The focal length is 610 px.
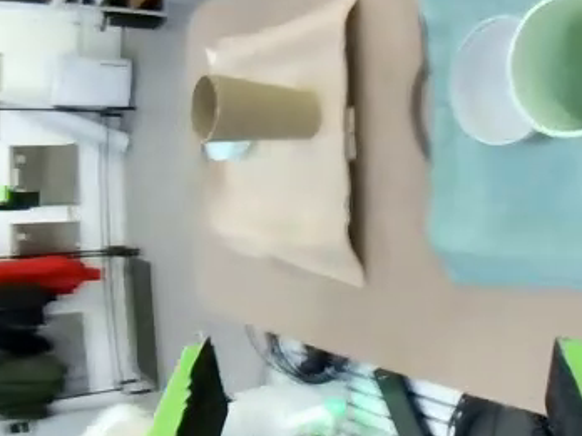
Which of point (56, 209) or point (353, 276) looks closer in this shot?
point (353, 276)

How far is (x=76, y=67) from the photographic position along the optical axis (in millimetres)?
4077

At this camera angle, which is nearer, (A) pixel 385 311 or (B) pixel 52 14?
(A) pixel 385 311

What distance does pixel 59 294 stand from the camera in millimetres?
4210

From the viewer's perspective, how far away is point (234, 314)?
3.486 feet

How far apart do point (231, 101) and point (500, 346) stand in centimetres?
41.3

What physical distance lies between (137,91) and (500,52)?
12.970ft

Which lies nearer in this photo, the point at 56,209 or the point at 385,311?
the point at 385,311

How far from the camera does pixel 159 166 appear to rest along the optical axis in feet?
12.494

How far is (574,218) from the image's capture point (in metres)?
0.479

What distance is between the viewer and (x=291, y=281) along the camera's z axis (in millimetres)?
898

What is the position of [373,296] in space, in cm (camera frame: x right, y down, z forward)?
(10.1, 9.7, 73.9)

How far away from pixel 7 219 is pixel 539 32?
170.50 inches

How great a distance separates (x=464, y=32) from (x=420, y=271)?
10.52 inches

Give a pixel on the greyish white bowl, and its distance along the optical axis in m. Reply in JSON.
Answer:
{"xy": [484, 84], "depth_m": 0.523}

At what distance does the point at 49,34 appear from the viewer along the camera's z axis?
413.6cm

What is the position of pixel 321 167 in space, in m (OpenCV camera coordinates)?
(0.041, -0.066, 0.802)

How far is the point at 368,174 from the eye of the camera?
2.407ft
